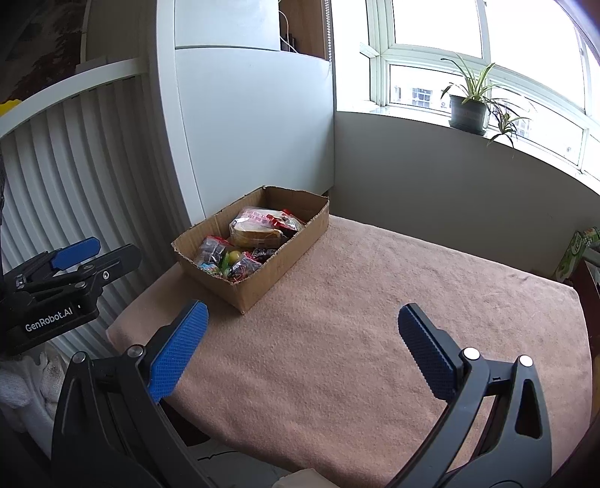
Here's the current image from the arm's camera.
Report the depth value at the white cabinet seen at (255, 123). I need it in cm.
About 49 centimeters
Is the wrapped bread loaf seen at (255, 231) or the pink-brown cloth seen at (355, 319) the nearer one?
The pink-brown cloth
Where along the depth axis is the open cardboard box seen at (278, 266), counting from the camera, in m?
About 0.33 meters
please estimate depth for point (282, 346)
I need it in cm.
About 26 centimeters
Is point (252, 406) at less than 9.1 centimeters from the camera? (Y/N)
N
